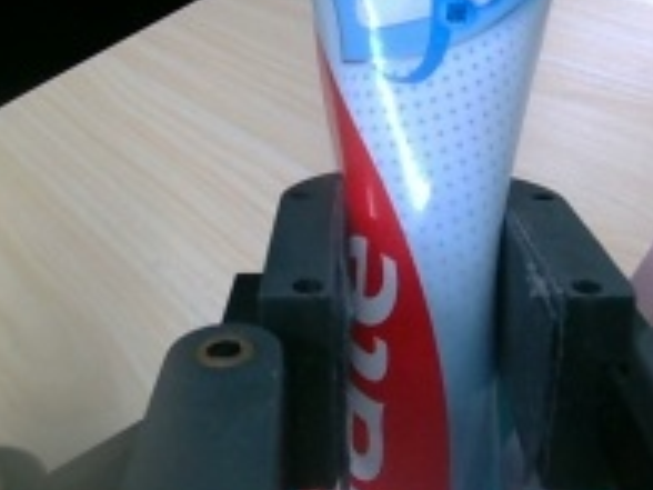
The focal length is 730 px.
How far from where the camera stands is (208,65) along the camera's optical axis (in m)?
0.41

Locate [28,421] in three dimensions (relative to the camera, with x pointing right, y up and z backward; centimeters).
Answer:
(-10.2, -6.0, -25.7)

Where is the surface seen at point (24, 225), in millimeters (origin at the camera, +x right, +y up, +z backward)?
(-138, 10, -337)

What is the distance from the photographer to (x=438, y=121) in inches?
3.47

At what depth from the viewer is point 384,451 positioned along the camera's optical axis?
0.09 m

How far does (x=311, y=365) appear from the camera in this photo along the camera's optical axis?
0.255ft

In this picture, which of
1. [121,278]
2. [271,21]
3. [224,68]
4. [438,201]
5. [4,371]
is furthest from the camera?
[271,21]

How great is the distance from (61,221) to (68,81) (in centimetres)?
13.0

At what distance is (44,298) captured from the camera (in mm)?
299

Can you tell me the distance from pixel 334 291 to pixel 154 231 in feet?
0.81

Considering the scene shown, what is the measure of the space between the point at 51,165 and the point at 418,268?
316 millimetres

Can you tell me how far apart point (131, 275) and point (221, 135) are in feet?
0.30

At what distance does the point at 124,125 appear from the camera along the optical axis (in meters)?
0.38

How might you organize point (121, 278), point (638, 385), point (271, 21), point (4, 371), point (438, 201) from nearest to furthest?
point (638, 385)
point (438, 201)
point (4, 371)
point (121, 278)
point (271, 21)

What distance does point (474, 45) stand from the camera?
8.5 cm

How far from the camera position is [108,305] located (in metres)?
0.29

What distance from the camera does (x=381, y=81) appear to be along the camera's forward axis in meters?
0.09

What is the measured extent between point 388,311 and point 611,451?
0.03m

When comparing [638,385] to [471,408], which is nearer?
[638,385]

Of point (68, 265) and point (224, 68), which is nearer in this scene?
point (68, 265)

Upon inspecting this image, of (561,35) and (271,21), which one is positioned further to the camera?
(271,21)

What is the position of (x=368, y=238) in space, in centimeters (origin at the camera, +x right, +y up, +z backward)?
(0.5, 0.1, -9.2)

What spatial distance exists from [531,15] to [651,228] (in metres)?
0.20
